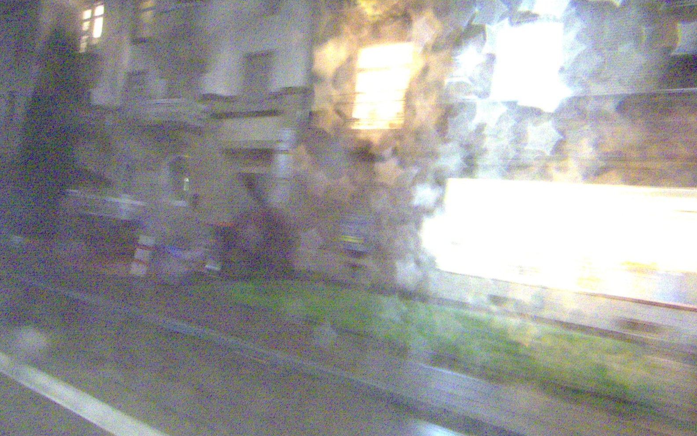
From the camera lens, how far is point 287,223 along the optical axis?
44.3 feet

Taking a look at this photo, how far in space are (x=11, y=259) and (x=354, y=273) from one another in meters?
8.69

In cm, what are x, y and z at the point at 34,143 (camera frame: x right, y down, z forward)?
(-914, -208, 1232)

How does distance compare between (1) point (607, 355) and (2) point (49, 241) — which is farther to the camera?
(2) point (49, 241)

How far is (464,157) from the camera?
10921 mm

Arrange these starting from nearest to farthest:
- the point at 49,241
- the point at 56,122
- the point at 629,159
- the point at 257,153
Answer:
the point at 629,159 < the point at 49,241 < the point at 56,122 < the point at 257,153

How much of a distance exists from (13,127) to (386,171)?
24759mm

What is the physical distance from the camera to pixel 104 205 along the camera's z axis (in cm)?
1656

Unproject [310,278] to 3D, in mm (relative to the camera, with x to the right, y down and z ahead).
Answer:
(-1038, 1588, 11653)

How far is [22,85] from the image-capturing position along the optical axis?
2505 cm

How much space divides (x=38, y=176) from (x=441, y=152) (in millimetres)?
11639

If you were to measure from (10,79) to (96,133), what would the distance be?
1147 cm

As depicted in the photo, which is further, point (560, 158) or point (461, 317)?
point (560, 158)

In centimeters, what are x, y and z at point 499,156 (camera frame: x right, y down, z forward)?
(347, -136, 1032)

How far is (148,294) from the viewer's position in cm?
767

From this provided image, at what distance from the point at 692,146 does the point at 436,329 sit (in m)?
3.85

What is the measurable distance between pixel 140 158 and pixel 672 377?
19.2m

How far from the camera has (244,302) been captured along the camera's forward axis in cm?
747

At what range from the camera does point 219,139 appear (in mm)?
16089

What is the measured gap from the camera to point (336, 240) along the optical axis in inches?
528

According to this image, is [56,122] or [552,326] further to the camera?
[56,122]

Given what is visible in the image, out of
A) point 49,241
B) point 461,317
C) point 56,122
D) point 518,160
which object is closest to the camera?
point 461,317

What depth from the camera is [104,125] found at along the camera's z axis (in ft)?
66.5
